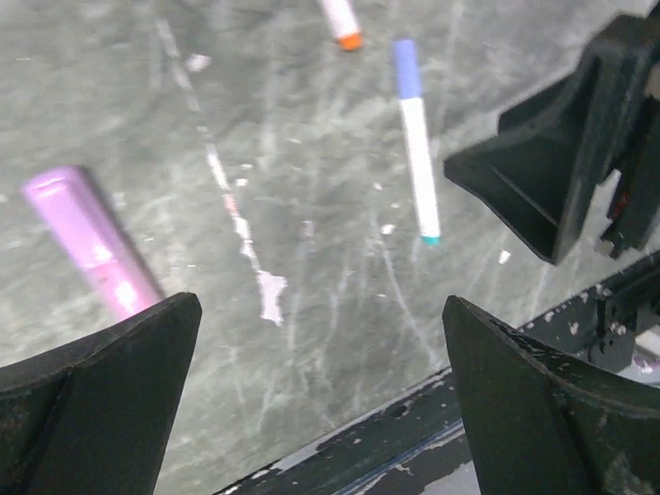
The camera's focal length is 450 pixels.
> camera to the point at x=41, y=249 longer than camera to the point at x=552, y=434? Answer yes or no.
Yes.
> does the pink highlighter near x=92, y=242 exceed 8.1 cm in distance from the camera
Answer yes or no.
Yes.
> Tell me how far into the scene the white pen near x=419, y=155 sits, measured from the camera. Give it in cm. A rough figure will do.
27 cm.
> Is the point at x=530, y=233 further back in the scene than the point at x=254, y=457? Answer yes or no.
No.
